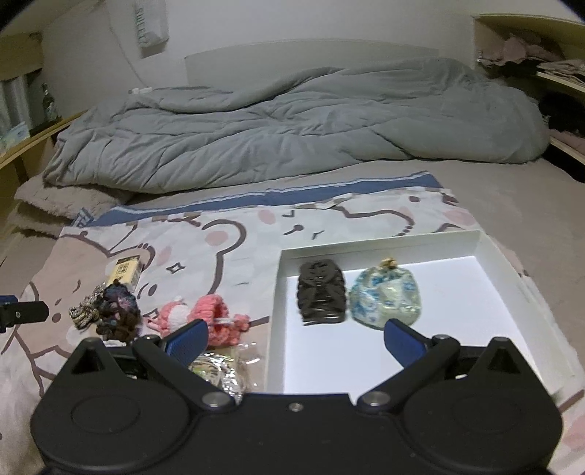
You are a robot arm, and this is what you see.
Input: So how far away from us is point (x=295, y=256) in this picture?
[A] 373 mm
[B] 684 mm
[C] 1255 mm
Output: A
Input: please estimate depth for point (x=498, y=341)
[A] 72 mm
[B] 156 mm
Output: A
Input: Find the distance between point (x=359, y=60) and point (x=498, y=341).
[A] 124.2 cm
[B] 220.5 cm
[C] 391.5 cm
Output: A
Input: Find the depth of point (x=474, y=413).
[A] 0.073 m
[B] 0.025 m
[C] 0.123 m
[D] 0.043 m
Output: D
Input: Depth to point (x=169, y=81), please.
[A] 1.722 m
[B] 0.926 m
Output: B
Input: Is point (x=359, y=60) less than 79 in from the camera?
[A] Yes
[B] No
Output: A
